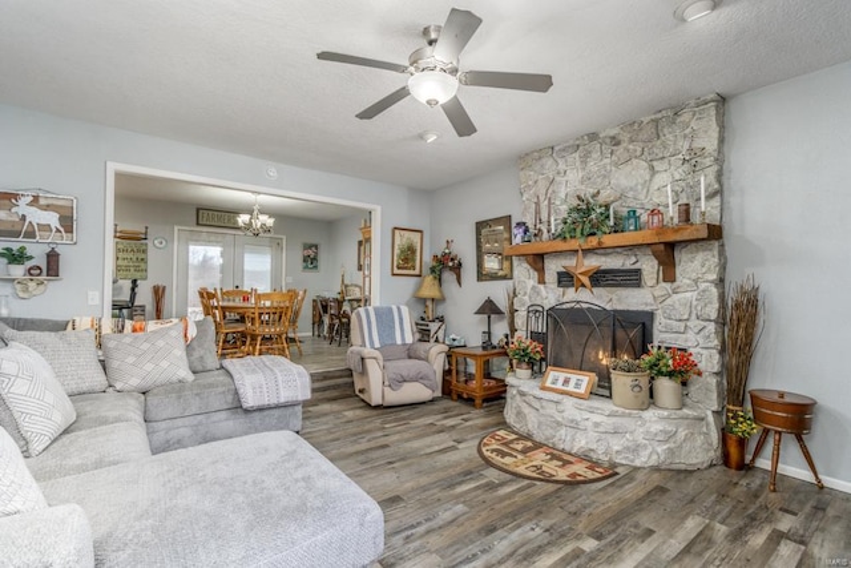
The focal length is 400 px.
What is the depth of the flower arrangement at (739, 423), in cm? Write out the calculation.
Edge pixels: (724, 426), (757, 426)
Real size: about 21.2 cm
Size in the image = 757 - 724 = 33 px
Distance = focal length * real size / size in the image = 400 * 21.2 / 33 = 257.0 cm
